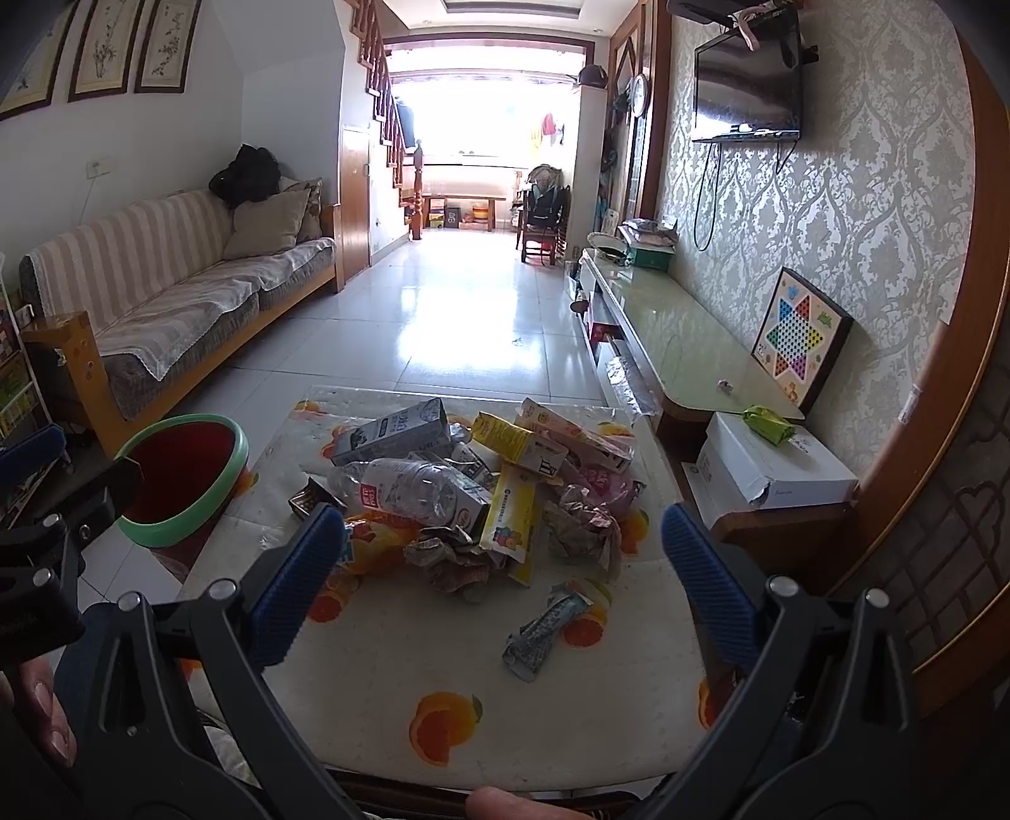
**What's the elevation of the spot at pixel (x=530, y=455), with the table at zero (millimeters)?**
82 millimeters

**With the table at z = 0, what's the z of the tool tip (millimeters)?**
241 millimeters

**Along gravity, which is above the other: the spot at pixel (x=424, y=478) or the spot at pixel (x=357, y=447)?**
the spot at pixel (x=424, y=478)

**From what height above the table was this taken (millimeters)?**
341 millimeters

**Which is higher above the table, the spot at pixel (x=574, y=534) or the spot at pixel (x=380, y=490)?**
the spot at pixel (x=380, y=490)

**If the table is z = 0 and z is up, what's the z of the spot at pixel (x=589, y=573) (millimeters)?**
0 millimeters

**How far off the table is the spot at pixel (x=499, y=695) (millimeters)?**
0 millimeters

